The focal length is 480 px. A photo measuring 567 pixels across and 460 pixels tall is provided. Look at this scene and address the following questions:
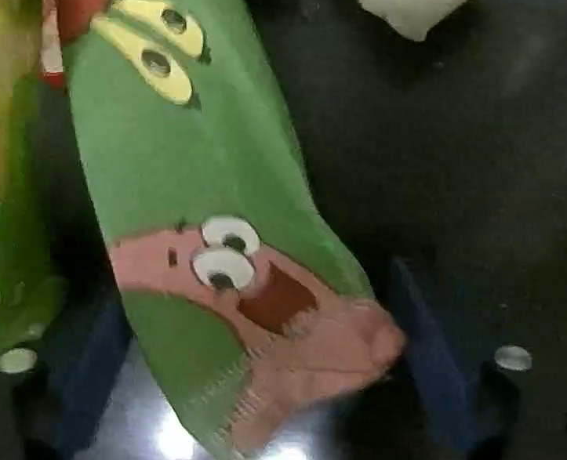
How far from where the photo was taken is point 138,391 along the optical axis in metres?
0.14

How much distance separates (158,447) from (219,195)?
85 mm

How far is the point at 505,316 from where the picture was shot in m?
0.12

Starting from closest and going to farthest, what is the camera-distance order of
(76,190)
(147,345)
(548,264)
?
1. (147,345)
2. (548,264)
3. (76,190)

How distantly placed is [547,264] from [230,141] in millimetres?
91

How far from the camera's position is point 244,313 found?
100 mm

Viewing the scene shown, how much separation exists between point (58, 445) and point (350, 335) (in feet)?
0.20

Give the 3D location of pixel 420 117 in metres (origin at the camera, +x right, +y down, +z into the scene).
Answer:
(0.039, -0.030, 0.128)

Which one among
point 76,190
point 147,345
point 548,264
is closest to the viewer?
point 147,345

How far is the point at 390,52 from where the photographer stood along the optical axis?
13.1 centimetres

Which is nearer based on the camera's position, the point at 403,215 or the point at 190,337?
the point at 190,337

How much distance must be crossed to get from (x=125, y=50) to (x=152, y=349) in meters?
0.07

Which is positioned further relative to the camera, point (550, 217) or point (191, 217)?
point (550, 217)

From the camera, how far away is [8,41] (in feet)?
0.27

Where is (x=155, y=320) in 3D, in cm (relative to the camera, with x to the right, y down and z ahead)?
(-2.6, 2.0, 9.8)

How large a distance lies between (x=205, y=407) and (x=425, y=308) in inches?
1.99

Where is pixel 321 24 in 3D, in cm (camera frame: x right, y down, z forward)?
(1.2, -6.2, 13.6)

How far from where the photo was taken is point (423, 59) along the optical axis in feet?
0.42

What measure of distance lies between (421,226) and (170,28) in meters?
0.08

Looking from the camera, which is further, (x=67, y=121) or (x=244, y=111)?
(x=67, y=121)

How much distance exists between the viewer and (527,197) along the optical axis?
0.12 m

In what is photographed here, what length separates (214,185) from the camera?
10.0 cm

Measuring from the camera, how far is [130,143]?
0.10 metres
